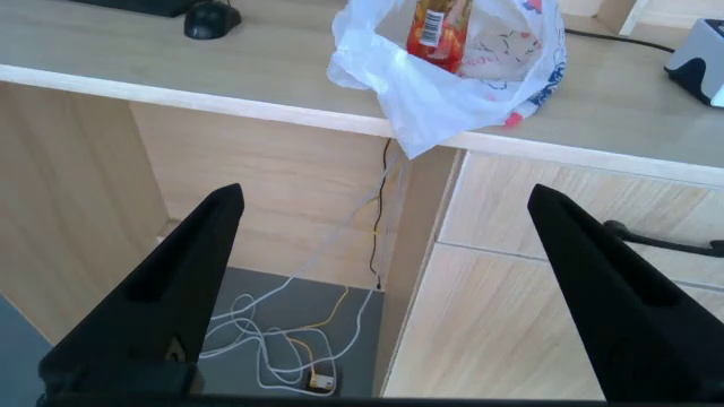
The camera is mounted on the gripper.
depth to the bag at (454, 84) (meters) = 0.278
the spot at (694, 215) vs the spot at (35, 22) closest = spot at (694, 215)
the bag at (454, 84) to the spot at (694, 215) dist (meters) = 0.278
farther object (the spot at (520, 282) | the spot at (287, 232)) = spot at (287, 232)
